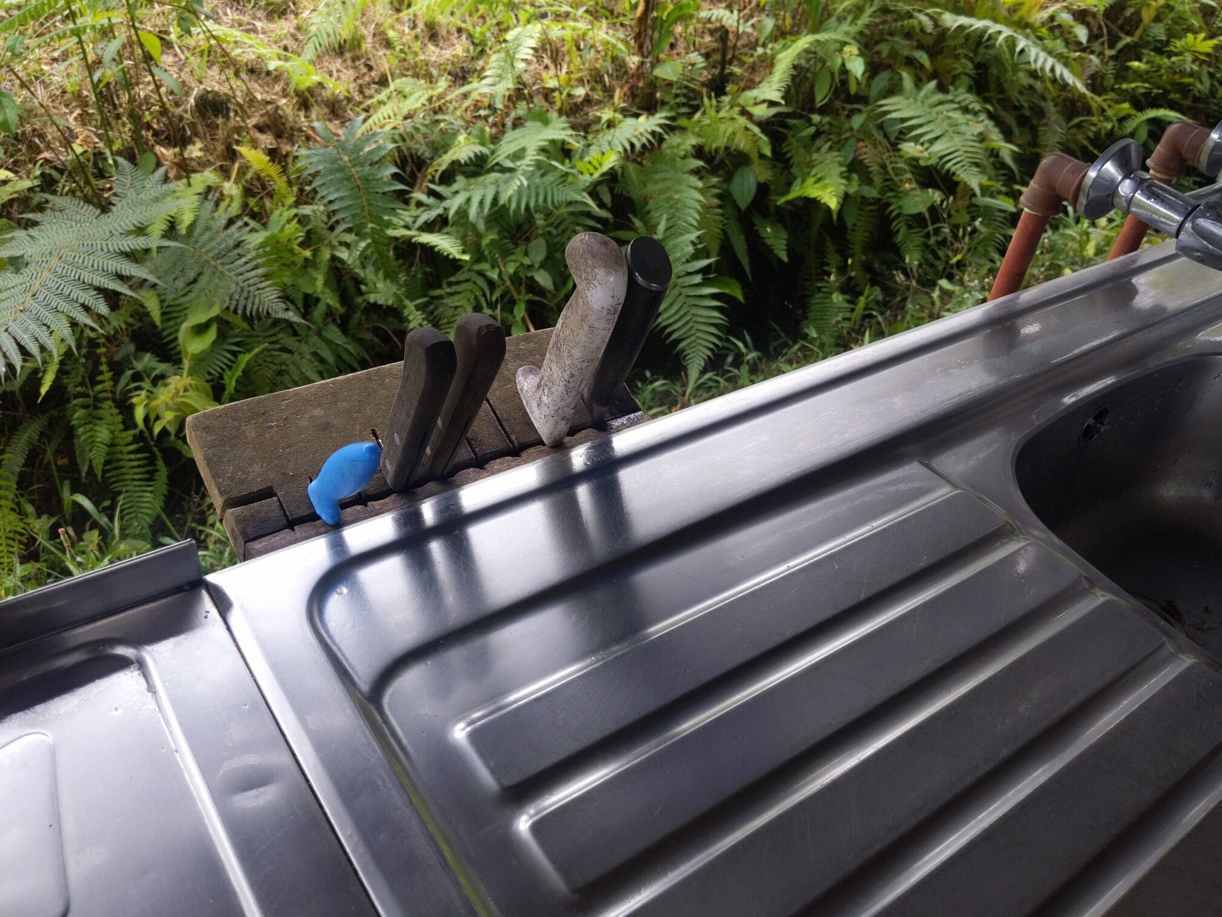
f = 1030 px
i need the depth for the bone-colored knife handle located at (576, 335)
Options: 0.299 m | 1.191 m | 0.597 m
0.597 m
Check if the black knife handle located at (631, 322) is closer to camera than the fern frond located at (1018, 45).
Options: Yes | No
Yes
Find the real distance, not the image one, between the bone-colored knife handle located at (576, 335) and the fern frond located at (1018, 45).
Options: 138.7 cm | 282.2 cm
138.7 cm
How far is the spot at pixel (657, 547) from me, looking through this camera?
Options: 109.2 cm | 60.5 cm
60.5 cm
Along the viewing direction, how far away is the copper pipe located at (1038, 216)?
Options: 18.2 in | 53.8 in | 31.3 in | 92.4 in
31.3 in
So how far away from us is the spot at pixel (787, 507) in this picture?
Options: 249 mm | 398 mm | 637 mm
637 mm
